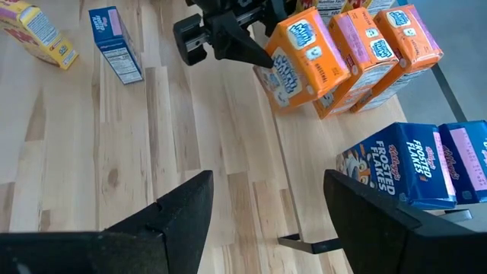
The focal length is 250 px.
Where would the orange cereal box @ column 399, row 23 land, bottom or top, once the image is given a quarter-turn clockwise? Bottom
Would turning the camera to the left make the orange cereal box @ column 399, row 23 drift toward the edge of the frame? Yes
